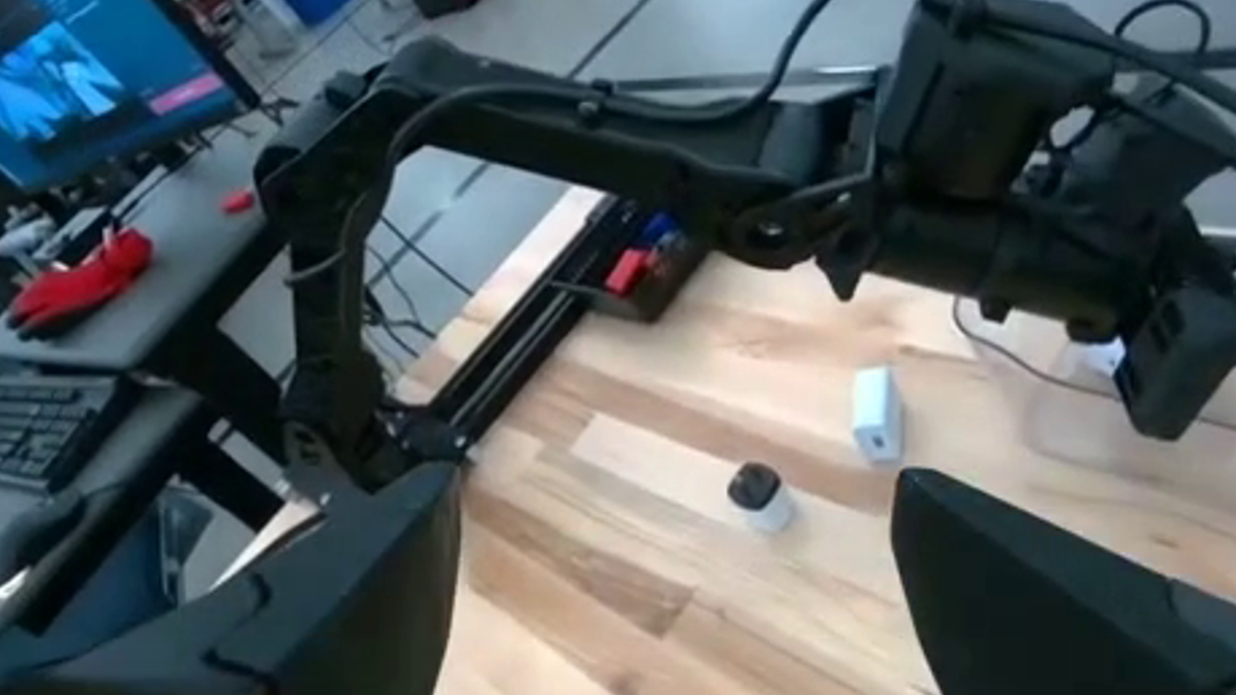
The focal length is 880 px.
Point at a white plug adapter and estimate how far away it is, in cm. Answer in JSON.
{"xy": [876, 386], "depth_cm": 56.7}
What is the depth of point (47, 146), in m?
1.20
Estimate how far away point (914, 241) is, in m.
0.40
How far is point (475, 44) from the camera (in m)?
4.66
